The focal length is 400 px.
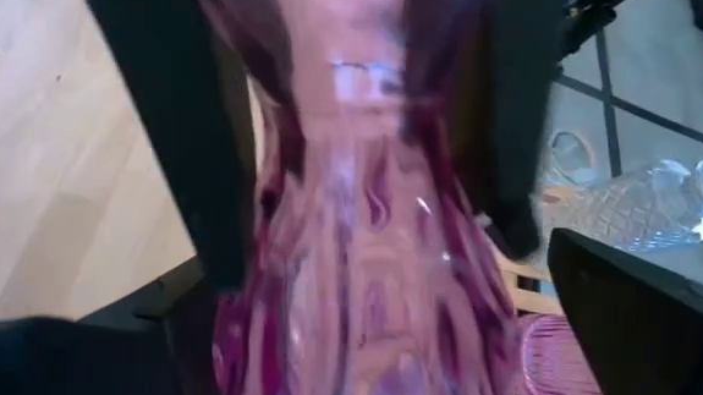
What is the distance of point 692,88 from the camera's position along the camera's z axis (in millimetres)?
2315

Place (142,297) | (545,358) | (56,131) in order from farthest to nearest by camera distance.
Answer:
(56,131) → (545,358) → (142,297)

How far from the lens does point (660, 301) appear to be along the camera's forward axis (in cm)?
6.6

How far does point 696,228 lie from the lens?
21.8cm

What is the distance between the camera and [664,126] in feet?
7.175

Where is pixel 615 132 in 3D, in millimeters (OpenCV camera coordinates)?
(1355, -332, 1965)

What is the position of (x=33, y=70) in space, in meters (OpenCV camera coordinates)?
(-0.324, -0.130, 0.411)

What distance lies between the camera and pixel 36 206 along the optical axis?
37.5cm

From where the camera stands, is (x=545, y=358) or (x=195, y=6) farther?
(x=545, y=358)

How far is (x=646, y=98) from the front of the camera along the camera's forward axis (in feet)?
7.021

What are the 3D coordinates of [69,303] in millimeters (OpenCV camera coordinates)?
(-250, 94, 360)

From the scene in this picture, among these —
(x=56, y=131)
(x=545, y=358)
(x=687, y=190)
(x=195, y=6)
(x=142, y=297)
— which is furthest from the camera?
(x=56, y=131)

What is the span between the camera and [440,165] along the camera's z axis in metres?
0.067

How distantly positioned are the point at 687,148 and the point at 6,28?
9.183 feet

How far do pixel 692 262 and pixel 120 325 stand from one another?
8.071 ft

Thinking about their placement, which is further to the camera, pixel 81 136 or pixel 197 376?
pixel 81 136

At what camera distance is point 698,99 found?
2.299 metres

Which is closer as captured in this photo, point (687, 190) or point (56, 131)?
point (687, 190)

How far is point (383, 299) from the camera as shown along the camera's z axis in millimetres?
65

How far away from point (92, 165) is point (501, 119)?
445 millimetres

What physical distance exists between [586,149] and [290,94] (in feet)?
0.704

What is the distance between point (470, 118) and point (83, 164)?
443 millimetres

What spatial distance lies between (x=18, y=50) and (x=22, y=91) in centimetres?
4.7
